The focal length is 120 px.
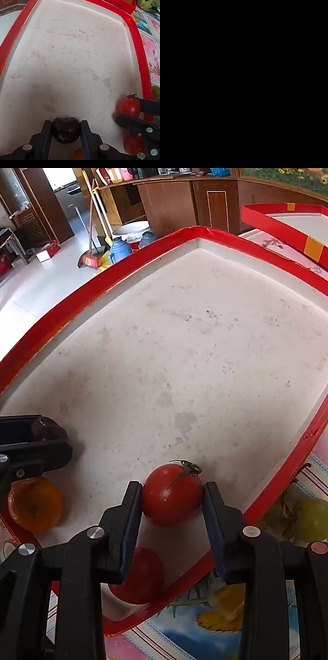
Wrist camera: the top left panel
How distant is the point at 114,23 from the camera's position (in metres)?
0.24

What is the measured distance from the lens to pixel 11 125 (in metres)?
0.11

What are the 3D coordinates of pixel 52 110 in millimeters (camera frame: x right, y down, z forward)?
(-31, 33, 130)

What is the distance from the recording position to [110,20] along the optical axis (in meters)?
0.25

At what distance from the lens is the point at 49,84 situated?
0.463 feet

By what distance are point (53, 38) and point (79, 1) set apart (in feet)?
0.41

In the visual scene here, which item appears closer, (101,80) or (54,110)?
(54,110)

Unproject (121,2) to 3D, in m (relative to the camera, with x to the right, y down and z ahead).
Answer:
(0.122, -0.218, 0.279)

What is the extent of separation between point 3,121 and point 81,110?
0.293 feet

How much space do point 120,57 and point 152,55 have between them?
11.8 cm

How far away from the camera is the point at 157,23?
14.34 inches

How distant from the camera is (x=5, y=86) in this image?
12.1cm

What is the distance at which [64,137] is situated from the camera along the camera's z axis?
101 millimetres

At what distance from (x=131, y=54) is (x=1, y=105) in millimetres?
229

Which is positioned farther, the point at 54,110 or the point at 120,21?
the point at 120,21

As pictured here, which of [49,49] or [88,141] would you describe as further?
[49,49]

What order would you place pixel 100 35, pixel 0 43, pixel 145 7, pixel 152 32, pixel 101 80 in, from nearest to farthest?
pixel 101 80 < pixel 100 35 < pixel 152 32 < pixel 145 7 < pixel 0 43

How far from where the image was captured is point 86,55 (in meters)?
0.18

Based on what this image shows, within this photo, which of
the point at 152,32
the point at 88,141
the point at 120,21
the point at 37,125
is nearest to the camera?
the point at 88,141

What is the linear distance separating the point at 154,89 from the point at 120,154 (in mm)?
152

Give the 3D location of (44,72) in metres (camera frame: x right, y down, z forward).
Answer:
(-0.043, -0.010, 0.145)

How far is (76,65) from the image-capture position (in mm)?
165

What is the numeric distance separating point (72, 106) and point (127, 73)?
0.11 meters
